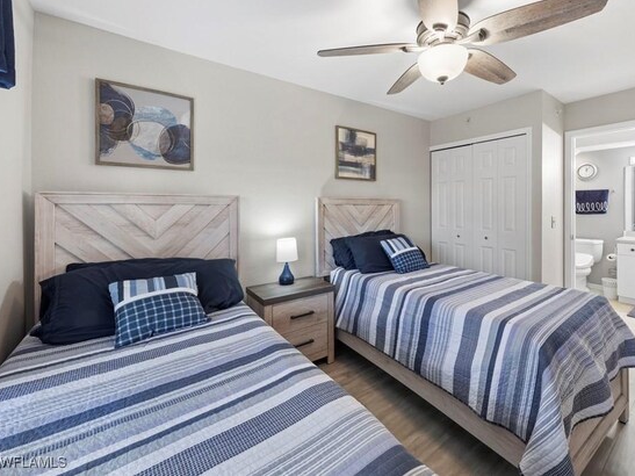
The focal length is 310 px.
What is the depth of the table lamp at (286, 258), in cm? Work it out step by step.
Edge pixels: (286, 237), (286, 285)
Real size: about 39.9 cm
Size in pixels = 285 - 237 = 48 px
Depth = focal length * real size / size in pixels = 310 * 39.9 / 48 = 257.7 cm
